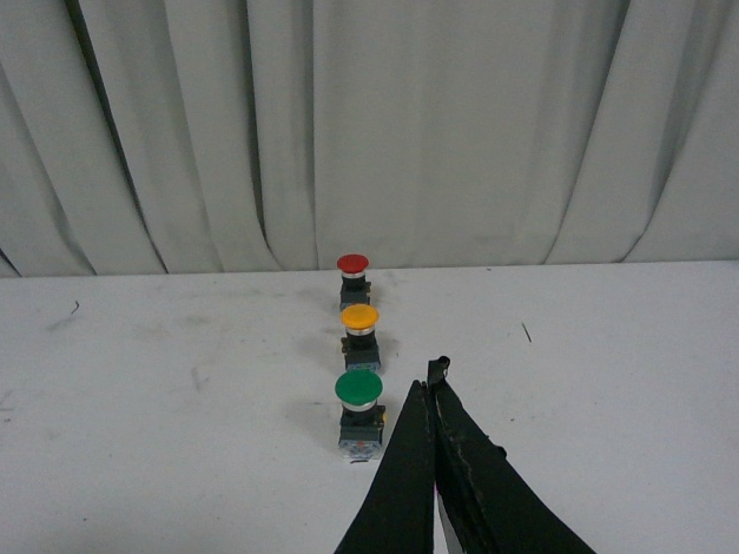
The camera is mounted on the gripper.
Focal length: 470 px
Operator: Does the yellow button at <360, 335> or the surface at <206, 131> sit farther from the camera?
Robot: the surface at <206, 131>
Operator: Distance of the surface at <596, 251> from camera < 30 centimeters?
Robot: no
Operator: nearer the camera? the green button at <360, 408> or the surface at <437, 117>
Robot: the green button at <360, 408>
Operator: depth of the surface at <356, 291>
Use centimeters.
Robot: approximately 56.4 centimeters
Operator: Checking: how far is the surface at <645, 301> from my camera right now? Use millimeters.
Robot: approximately 601 millimeters
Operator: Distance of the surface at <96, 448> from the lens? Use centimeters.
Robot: approximately 41.9 centimeters
